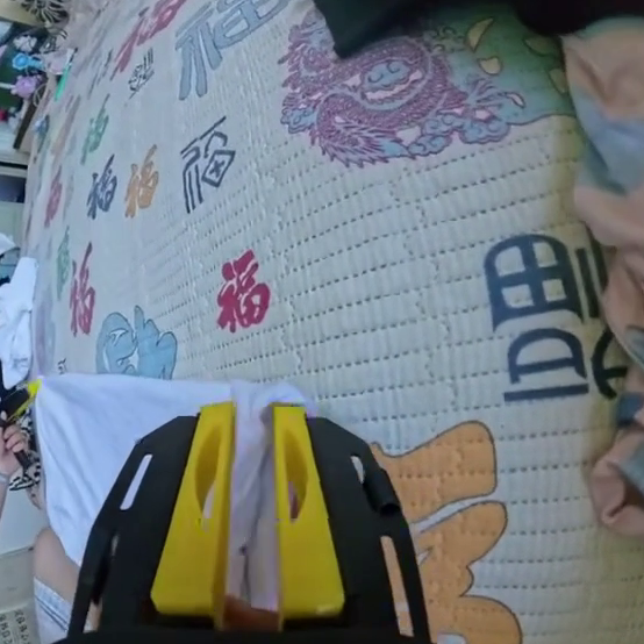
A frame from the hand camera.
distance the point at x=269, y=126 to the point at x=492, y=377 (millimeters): 159
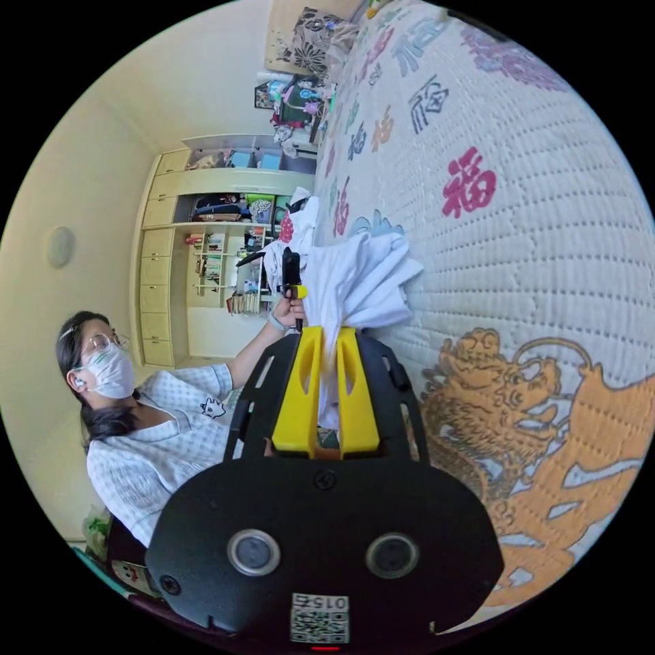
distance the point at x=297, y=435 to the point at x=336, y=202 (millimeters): 364
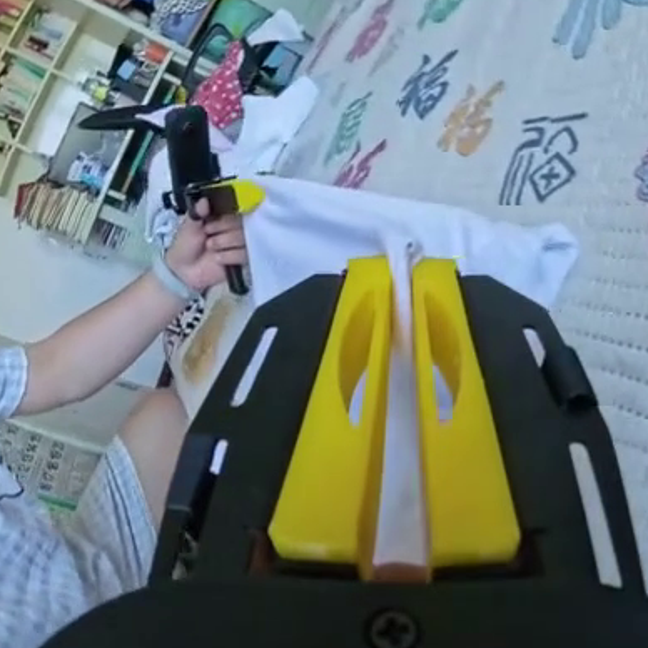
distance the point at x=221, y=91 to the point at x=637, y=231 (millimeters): 1247
